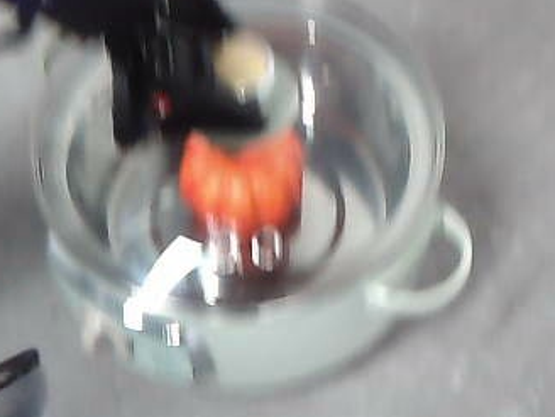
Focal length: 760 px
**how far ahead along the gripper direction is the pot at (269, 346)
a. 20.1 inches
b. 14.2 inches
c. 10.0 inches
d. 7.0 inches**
c. 10.0 inches

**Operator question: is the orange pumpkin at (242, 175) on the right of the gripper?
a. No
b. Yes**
a. No

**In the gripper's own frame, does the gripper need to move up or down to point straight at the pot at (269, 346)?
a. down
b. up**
a. down

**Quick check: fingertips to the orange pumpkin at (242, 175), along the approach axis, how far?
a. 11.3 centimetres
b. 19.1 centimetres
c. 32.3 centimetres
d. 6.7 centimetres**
c. 32.3 centimetres

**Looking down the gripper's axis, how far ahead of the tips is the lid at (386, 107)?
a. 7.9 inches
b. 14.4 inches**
b. 14.4 inches

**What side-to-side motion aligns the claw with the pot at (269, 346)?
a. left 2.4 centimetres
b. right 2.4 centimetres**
a. left 2.4 centimetres

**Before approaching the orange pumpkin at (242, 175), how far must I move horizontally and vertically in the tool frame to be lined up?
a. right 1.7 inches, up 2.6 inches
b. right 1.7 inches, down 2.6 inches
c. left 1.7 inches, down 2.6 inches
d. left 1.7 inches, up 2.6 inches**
c. left 1.7 inches, down 2.6 inches

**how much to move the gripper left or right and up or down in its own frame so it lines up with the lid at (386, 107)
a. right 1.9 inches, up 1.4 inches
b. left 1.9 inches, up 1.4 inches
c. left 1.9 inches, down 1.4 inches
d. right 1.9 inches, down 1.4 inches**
d. right 1.9 inches, down 1.4 inches

